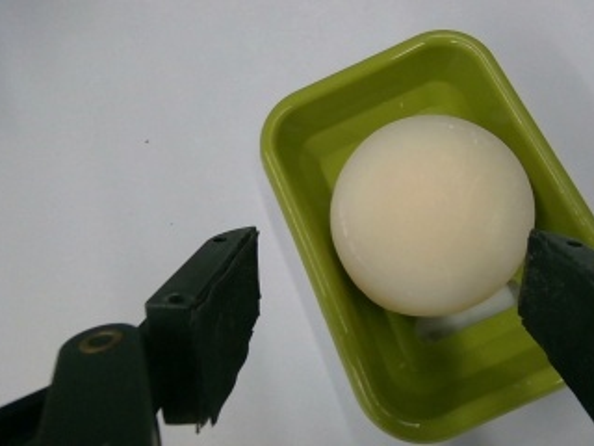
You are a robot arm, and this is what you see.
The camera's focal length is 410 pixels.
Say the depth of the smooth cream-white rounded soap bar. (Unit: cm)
Approx. 12.1 centimeters
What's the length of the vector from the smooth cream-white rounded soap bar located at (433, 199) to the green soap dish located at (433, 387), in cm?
Approx. 6.4 centimeters
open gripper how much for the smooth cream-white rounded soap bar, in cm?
Approx. 6.4 centimeters
